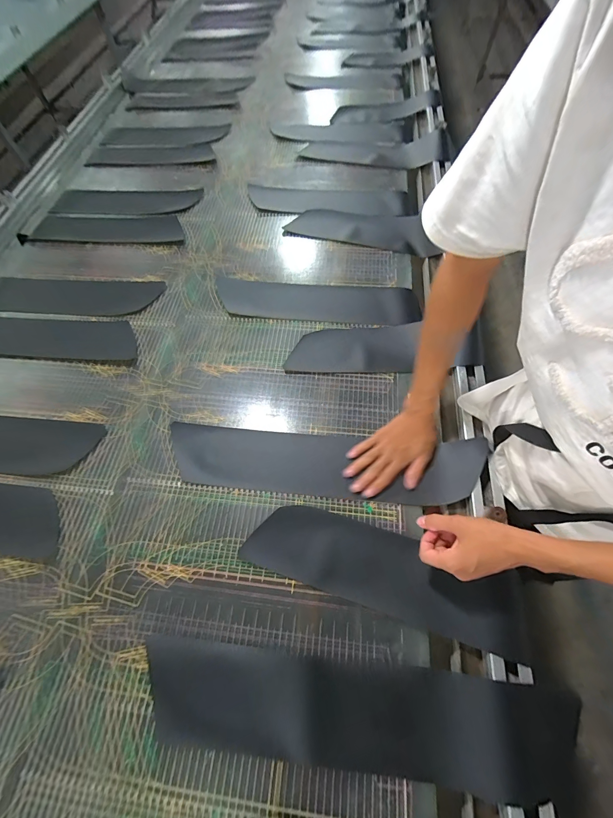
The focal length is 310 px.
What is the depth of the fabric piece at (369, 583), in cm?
49.5
